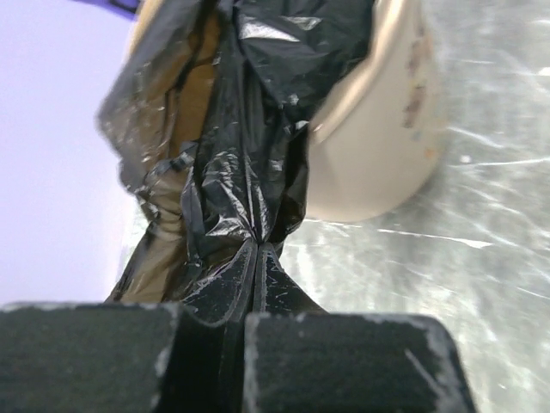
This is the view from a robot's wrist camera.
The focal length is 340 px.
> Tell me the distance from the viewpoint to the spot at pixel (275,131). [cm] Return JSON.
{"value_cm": 16.3}
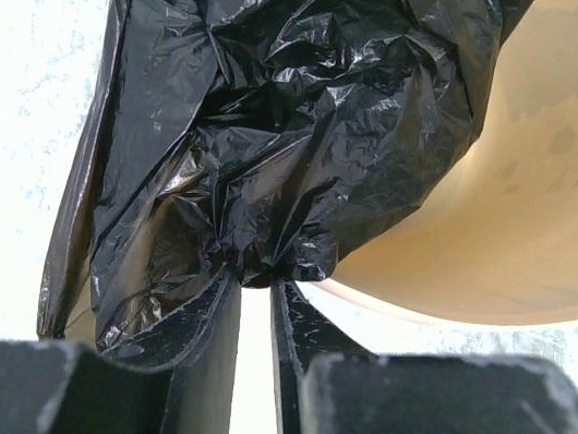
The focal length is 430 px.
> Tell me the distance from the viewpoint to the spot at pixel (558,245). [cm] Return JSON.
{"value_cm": 19.7}
